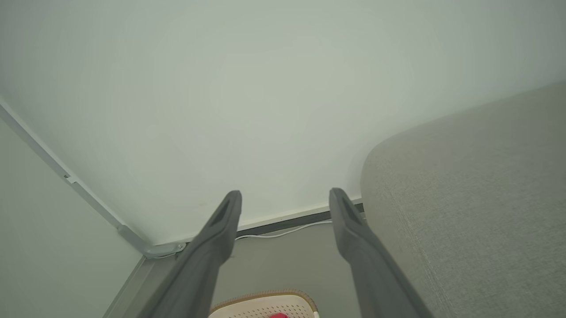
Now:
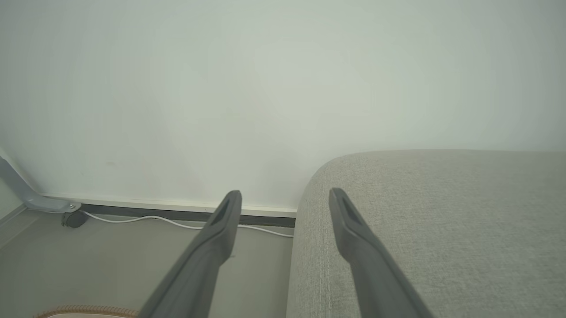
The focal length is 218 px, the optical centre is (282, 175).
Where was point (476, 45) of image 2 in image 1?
[457, 27]
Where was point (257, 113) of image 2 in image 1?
[305, 131]
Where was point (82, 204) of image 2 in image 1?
[186, 243]
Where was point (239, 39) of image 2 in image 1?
[281, 86]
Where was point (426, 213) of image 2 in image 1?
[452, 157]
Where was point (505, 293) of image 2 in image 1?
[506, 181]
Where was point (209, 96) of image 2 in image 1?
[268, 132]
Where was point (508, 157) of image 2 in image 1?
[506, 102]
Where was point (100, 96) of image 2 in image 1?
[191, 157]
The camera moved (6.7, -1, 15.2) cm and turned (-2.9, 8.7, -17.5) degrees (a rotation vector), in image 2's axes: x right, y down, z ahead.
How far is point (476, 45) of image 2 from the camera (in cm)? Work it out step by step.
Match in image 1: (457, 27)
Lens distortion: too large to triangulate
Depth by eye ≈ 35.0 cm
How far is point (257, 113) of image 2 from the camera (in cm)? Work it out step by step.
Match in image 1: (305, 131)
Lens distortion: small
With the camera's turn undone = (305, 131) rotated by (2.9, -8.7, 17.5) degrees = (286, 124)
Parallax in x = 286 - 257 = 29 px
Pixels from centre = 286 - 282 = 4 px
Depth = (focal length · move right - pixels from centre · move ahead) / parallax = (218 · 6.7 - 4 · 15.2) / 29 = (1460.6 - 60.8) / 29 = 1399.8 / 29 = 48.3 cm
